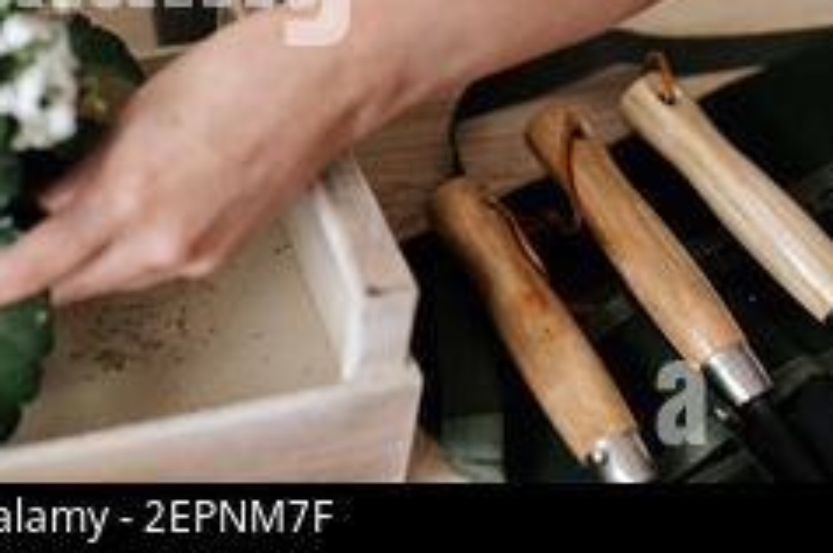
Looking at this photo, what's the depth of the wooden crate?
A. 59.7 inches B. 30.7 inches C. 116.3 inches D. 226.6 inches
=> B
Taking depth into account, what's the distance between the wooden crate at (96, 404) and the garden tool at (670, 288)?
A. 8.3 inches B. 48.6 inches C. 15.0 inches D. 27.0 inches
=> A
the depth at the garden tool at (670, 288)?
A. 32.1 inches B. 18.2 inches
=> A
